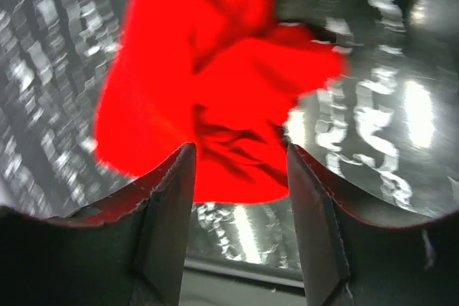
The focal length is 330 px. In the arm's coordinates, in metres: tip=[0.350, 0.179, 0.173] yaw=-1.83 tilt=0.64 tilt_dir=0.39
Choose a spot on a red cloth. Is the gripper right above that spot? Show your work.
Red cloth: at (209, 73)
Going straight down, the gripper lands at: (308, 80)
Gap right in the image ≈ -0.075 m
Gap up in the image ≈ 0.004 m
Image right, in the arm's axes = (cos(yaw), sin(yaw)) = (cos(-1.83), sin(-1.83)) = (-0.256, -0.967)
Image up, in the arm's axes = (-sin(yaw), cos(yaw)) = (0.967, -0.256)
Move = gap right · image right + gap up · image up = -0.075 · (-0.256, -0.967) + 0.004 · (0.967, -0.256) = (0.023, 0.072) m
New position = tip + move = (0.350, 0.179) + (0.023, 0.072) = (0.373, 0.251) m
Distance to move = √(0.023² + 0.072²) = 0.076 m
Lined up (within 0.02 m)? 0.076 ≥ 0.02, so no
